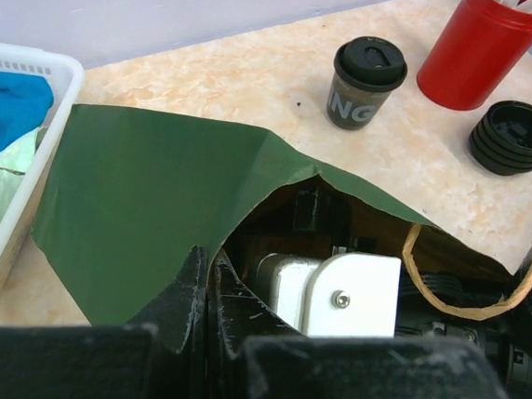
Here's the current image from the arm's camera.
Question: What's the actual width across the black cup at (370, 66) (m)? Leave out the unit.
Answer: 0.081

Question: Work out how far the red cup at (490, 33) is from the camera's viewpoint. (in m) Leave out the unit.
Answer: 0.501

